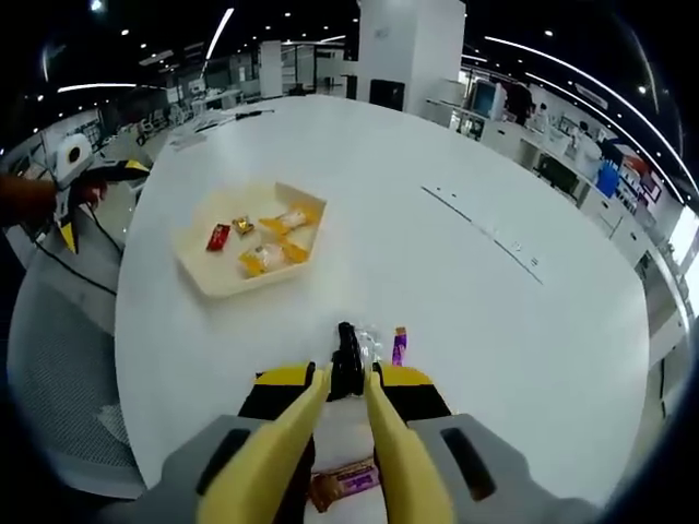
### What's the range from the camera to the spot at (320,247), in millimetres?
297

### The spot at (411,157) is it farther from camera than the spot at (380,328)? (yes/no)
Yes.

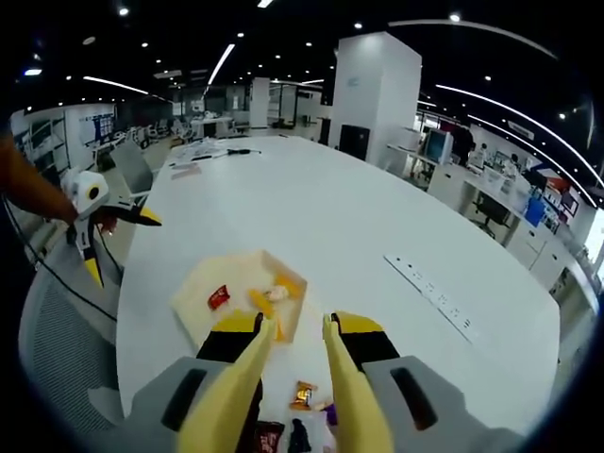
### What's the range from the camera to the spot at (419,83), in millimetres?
2256

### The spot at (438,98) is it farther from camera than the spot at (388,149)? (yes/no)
Yes.

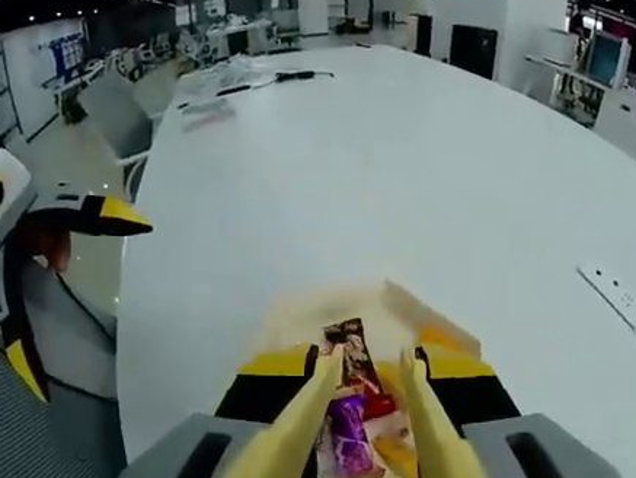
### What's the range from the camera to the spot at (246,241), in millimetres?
410

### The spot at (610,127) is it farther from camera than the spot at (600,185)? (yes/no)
Yes.

